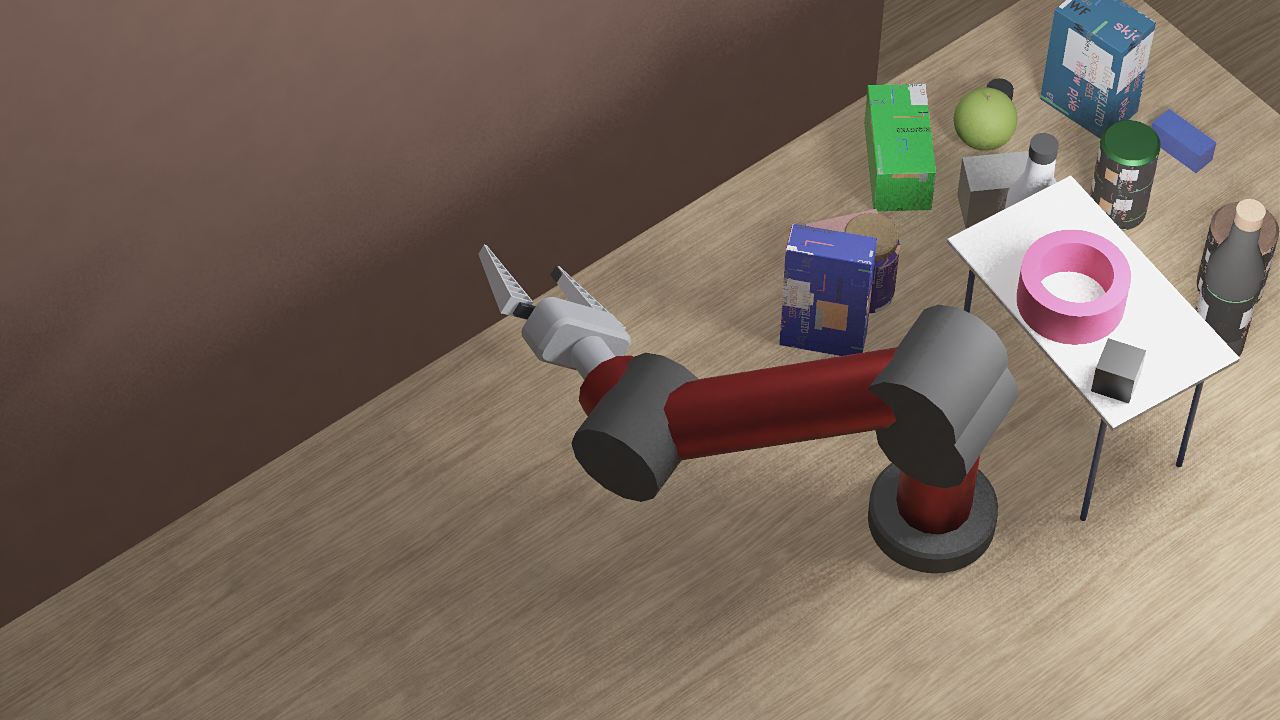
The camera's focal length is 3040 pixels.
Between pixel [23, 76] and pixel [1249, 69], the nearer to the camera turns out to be pixel [23, 76].
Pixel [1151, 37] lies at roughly 3.4 m from the camera.
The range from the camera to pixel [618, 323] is 3.2 m.
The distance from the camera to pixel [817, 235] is 3.2 m.
